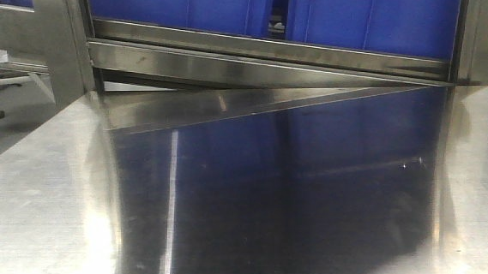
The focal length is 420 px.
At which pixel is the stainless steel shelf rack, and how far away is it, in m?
(56, 57), 0.638 m
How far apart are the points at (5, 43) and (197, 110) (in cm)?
32.9
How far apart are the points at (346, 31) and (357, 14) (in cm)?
3.0
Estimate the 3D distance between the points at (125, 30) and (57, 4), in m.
0.104
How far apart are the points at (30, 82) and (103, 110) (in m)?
2.107
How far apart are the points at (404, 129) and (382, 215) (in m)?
0.472
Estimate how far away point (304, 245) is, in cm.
30.1
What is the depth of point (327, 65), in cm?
69.4
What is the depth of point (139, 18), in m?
0.722
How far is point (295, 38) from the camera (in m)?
0.717
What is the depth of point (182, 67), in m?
0.651
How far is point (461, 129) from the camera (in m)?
0.691
